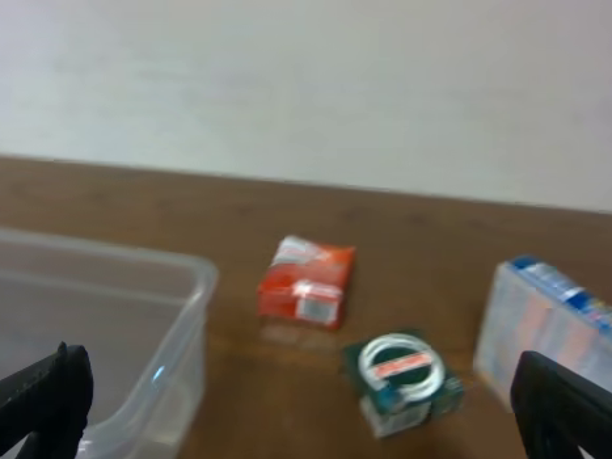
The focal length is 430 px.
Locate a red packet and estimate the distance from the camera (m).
<306, 281>, 0.360 m
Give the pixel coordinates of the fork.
I can't tell, because I don't see any fork.
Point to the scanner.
I'd need a view that shows the scanner, and this one doesn't.
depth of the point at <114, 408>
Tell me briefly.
Estimated at 0.280 m.
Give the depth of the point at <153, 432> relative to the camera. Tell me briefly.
0.241 m, roughly.
